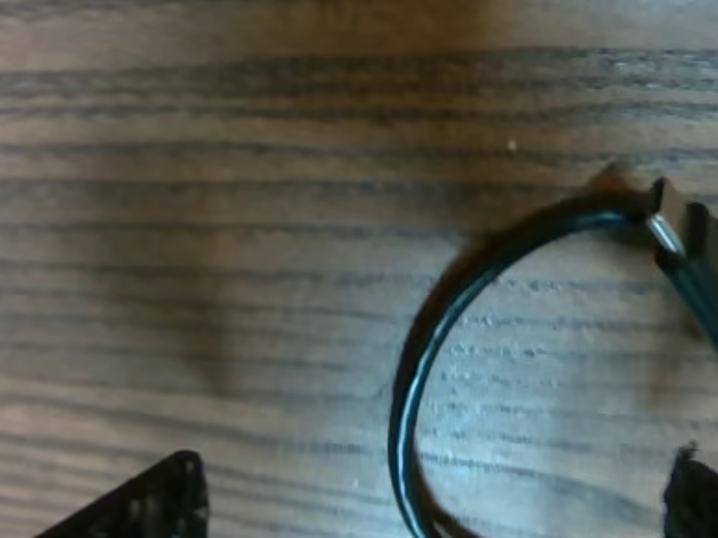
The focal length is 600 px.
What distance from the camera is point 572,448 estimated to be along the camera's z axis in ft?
0.344

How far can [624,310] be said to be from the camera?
0.303 ft

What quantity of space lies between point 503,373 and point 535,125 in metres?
0.042

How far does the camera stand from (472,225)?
3.57 inches

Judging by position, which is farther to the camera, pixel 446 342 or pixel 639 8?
pixel 446 342

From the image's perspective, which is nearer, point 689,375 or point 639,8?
point 639,8

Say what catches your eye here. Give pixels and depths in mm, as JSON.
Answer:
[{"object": "plug", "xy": [692, 255], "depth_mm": 72}]

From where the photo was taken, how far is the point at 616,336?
0.310ft

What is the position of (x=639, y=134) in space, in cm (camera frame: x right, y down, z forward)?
(4.0, -1.9, 8.1)

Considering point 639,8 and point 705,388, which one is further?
point 705,388

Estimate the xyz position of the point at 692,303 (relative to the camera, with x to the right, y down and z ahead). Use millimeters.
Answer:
(46, 5, 78)

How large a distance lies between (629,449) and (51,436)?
0.109 metres

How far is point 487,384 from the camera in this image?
10.2cm

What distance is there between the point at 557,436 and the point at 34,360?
0.095 meters

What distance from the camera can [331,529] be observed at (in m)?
0.123

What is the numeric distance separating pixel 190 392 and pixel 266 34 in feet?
0.209

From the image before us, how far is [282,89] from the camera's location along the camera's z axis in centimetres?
8.7

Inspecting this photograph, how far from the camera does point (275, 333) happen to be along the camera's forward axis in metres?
0.105
